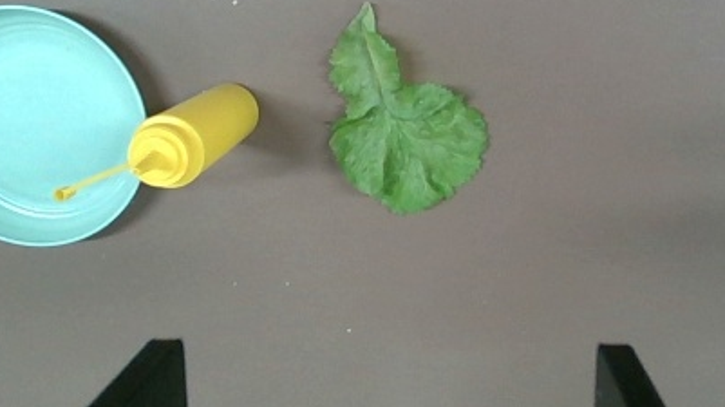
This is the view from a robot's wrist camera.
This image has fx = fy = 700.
How far forward until the jaws are level with the lettuce leaf near (398, 123)?
Answer:
about 40.0 cm
Is the lettuce leaf near (398, 123) within 1 cm of the gripper's line of approach?
Answer:
no
